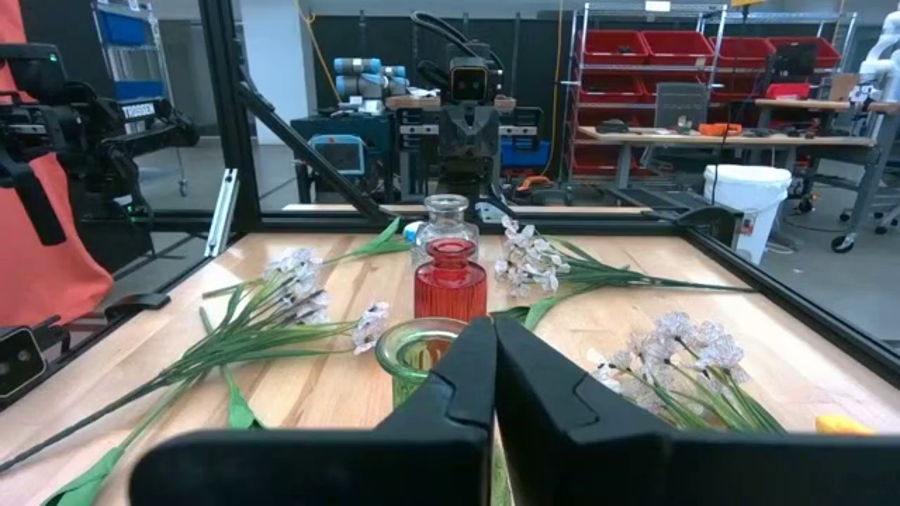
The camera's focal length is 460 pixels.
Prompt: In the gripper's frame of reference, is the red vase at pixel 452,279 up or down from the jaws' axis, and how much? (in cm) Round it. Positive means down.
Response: 7

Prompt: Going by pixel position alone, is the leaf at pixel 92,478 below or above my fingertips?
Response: below

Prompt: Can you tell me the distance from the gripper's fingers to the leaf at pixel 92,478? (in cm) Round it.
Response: 31

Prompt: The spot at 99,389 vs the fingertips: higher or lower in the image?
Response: lower

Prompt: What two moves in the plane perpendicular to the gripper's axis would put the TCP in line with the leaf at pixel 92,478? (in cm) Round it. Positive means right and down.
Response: -23, 17

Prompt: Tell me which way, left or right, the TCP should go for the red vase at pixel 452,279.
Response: left

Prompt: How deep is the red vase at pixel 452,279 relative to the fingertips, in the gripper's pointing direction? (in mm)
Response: 185

